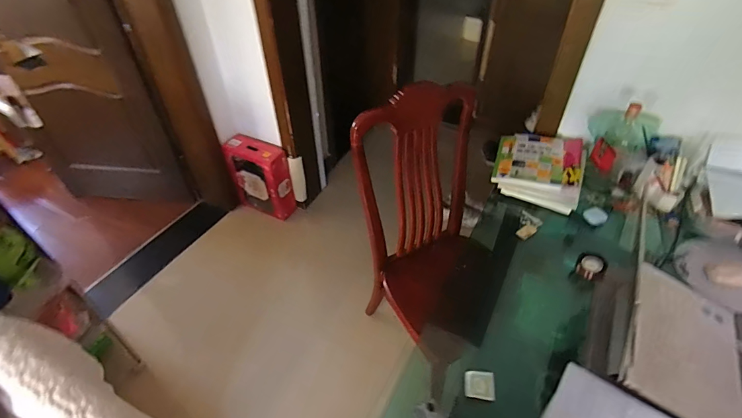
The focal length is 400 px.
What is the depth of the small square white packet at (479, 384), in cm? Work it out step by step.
Endpoints: (463, 386), (495, 386)
Physical size ≈ 6.0 cm
Apparent size = 495 − 463 = 32 px
Distance from the camera = focal length × physical size ÷ apparent size = 400 × 6.0 ÷ 32 = 75.0 cm
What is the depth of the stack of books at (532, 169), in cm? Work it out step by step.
Endpoints: (490, 176), (583, 176)
Physical size ≈ 27.3 cm
Apparent size = 583 − 490 = 93 px
Distance from the camera = focal length × physical size ÷ apparent size = 400 × 27.3 ÷ 93 = 117.4 cm
